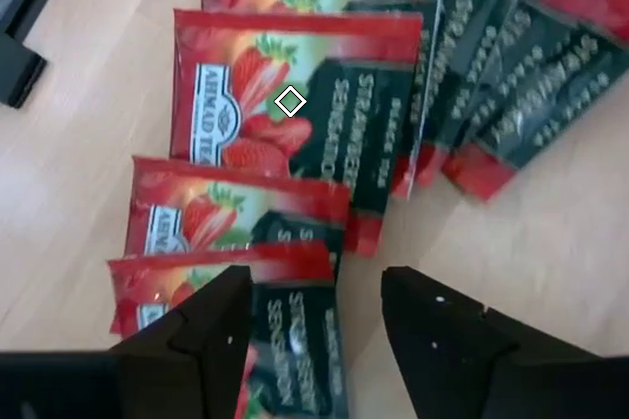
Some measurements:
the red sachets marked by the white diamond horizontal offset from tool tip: 0.8 centimetres to the left
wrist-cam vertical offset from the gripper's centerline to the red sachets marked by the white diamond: 4.6 centimetres up
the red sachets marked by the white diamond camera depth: 11.4 centimetres
